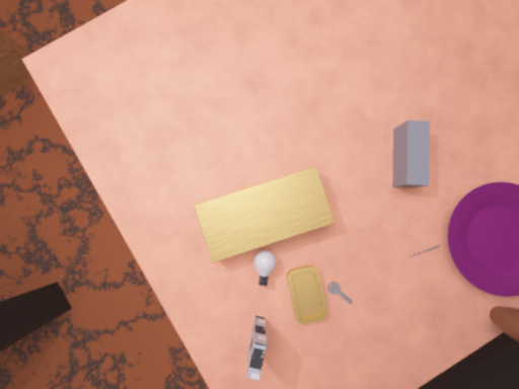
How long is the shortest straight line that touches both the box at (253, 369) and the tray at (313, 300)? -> 5 centimeters.
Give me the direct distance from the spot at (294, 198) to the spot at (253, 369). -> 25 centimeters.
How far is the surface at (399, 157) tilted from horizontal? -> 90°.
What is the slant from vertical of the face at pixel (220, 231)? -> 90°.
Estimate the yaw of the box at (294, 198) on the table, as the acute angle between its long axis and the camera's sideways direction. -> 18°.
